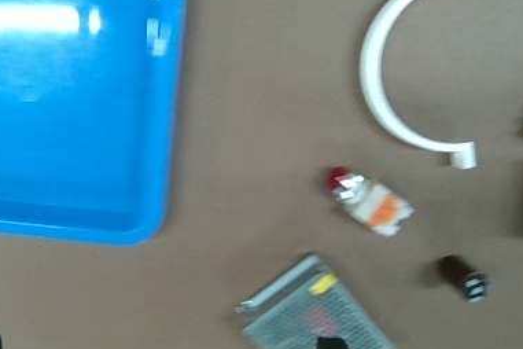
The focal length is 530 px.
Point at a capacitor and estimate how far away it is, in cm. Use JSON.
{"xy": [461, 276], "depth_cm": 50.1}
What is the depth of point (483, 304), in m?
0.554
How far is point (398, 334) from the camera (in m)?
0.560
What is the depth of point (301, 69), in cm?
50.2
